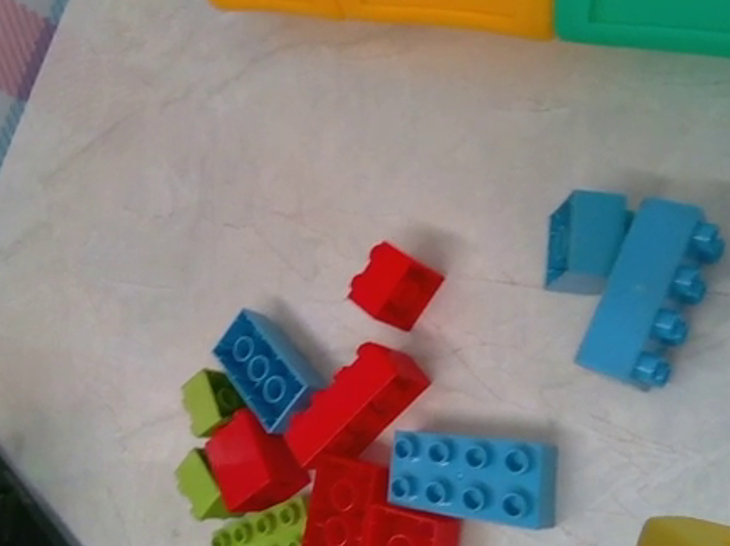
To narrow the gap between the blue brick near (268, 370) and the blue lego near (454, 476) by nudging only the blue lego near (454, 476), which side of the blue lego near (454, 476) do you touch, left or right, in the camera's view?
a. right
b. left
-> a
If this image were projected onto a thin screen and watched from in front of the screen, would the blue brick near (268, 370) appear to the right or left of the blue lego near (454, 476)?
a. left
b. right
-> a
